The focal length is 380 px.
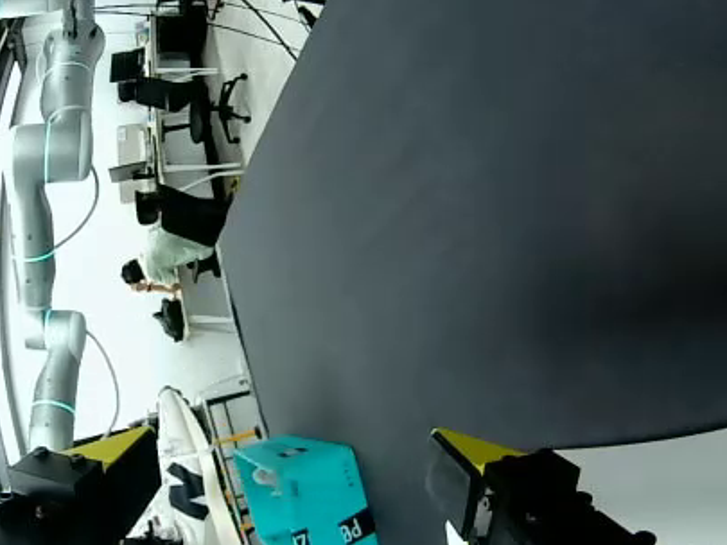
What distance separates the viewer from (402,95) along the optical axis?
16.77 inches

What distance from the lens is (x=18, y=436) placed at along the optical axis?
6.416 ft

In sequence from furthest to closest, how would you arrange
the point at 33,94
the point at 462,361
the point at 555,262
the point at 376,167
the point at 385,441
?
the point at 33,94 → the point at 385,441 → the point at 376,167 → the point at 462,361 → the point at 555,262

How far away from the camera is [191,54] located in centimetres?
418.4

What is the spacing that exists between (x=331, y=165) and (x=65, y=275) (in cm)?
340.5

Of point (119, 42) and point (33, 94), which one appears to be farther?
point (119, 42)

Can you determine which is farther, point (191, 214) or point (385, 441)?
point (191, 214)

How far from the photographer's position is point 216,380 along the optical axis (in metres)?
3.158

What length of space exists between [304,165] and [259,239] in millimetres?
319

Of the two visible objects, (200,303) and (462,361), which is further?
(200,303)

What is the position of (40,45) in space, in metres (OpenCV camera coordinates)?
(-4.003, -3.172, 2.923)

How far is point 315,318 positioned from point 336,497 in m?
0.342

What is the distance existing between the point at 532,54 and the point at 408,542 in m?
0.691

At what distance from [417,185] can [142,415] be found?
3277 mm

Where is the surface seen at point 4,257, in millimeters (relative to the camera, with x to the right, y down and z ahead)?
(-3349, -210, 2387)

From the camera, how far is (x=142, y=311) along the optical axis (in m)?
3.008

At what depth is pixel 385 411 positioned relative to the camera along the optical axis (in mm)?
554

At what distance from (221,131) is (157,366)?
8.441ft

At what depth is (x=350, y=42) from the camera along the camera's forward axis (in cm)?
48.2

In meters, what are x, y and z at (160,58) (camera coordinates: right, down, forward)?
(-2.562, -2.975, 3.978)

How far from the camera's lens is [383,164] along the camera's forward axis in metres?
0.482

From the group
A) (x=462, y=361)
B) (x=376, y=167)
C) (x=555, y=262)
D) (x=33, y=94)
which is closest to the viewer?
(x=555, y=262)

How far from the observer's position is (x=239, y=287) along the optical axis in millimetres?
1130
